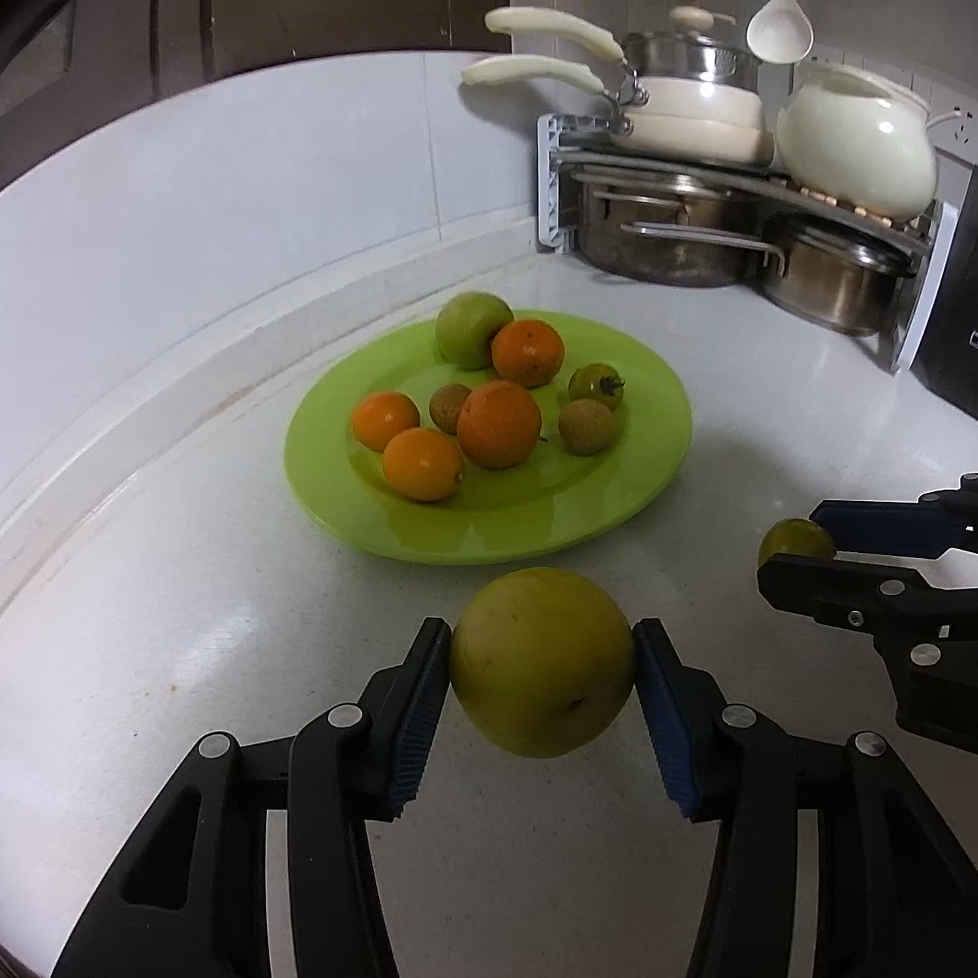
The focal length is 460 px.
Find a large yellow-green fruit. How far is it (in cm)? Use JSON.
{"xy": [543, 663], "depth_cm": 9.8}
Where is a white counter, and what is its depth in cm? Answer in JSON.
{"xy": [171, 640], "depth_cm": 16.2}
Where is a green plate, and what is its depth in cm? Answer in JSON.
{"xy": [637, 482], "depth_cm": 20.1}
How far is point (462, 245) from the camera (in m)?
0.40
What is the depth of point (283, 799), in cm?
6.1
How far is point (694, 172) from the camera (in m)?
0.31
